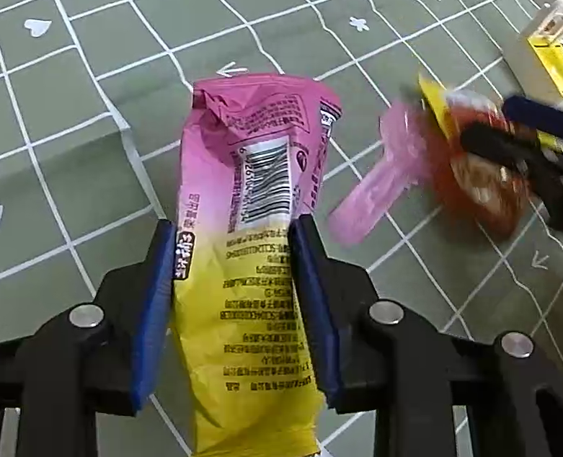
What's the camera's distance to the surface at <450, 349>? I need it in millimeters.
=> 79
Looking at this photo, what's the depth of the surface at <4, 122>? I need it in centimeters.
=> 16.4
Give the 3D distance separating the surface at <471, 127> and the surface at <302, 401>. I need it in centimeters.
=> 15.3
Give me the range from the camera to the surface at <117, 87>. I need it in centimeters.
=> 19.0
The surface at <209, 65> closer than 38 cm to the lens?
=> yes
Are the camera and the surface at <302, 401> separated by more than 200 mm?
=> no
